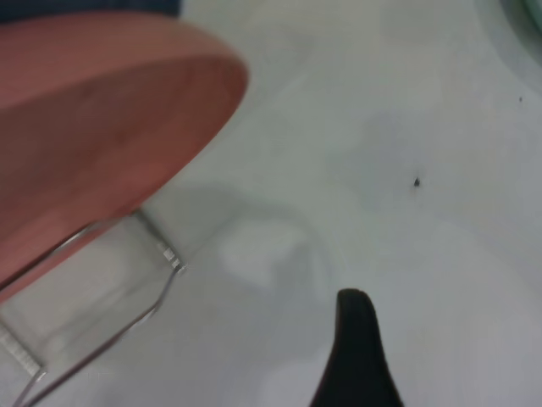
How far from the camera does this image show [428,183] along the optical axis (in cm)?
32.1

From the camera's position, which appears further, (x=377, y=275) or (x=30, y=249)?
(x=377, y=275)

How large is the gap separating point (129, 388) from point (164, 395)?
0.062 feet

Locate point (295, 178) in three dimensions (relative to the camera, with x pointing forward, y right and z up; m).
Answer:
(0.302, 0.011, 0.018)

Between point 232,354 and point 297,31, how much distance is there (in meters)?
0.190

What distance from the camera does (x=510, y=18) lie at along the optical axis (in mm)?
342

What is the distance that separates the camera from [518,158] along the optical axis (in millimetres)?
337

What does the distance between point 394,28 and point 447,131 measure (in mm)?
72

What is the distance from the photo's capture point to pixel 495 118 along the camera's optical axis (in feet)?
1.099

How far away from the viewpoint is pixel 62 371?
0.267 meters

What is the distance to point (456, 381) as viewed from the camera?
31.6 cm

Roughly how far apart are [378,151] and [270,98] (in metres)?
0.073

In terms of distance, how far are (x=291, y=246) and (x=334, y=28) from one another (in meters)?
0.134

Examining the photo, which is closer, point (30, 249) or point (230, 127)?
point (30, 249)

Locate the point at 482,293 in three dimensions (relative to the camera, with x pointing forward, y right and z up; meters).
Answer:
(0.324, 0.127, -0.052)

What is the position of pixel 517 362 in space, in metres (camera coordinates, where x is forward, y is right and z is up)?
(0.326, 0.150, -0.095)

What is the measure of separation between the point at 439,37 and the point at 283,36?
0.102 metres

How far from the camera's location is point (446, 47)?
0.331 metres

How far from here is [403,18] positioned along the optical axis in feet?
1.067

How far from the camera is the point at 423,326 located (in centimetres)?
31.4
